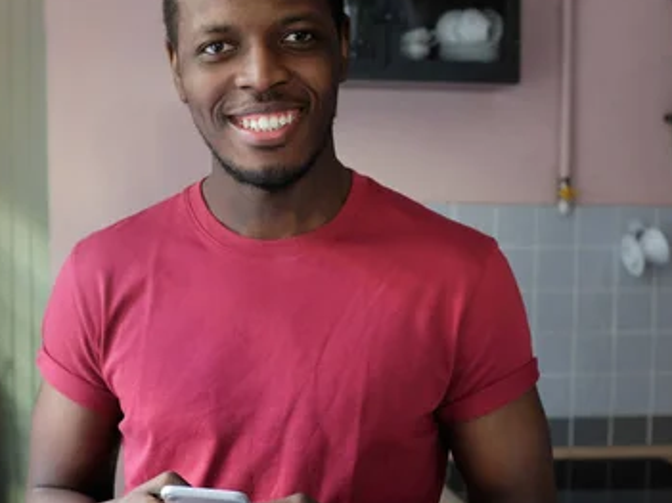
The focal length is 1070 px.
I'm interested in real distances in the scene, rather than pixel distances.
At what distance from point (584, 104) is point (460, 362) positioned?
5.13 ft

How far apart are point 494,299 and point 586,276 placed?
149 centimetres

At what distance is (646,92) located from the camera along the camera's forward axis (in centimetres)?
252

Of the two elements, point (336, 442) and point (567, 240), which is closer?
point (336, 442)

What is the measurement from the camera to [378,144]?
2.41 meters

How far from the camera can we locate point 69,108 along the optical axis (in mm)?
2302

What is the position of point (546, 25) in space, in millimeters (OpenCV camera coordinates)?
(476, -512, 2478)

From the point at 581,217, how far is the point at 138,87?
1043 millimetres

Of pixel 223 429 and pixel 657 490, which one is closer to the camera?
pixel 223 429

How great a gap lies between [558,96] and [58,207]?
115 centimetres

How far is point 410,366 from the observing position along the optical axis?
104cm

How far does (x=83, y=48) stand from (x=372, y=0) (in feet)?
2.06

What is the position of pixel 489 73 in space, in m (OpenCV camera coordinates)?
(0.32, -0.37, 2.28)

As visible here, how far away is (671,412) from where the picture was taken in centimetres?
254

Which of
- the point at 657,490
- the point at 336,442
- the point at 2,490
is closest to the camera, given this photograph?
the point at 336,442

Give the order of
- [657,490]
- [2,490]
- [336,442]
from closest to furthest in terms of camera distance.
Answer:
1. [336,442]
2. [657,490]
3. [2,490]

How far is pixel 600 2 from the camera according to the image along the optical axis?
249 cm

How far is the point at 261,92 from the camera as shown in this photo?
3.31 ft

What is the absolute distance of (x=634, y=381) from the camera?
2.52 m

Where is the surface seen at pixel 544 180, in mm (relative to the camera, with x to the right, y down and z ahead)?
(475, -161, 2485)

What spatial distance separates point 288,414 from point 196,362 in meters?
0.11

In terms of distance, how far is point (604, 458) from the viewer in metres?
2.44

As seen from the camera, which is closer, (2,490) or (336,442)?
(336,442)
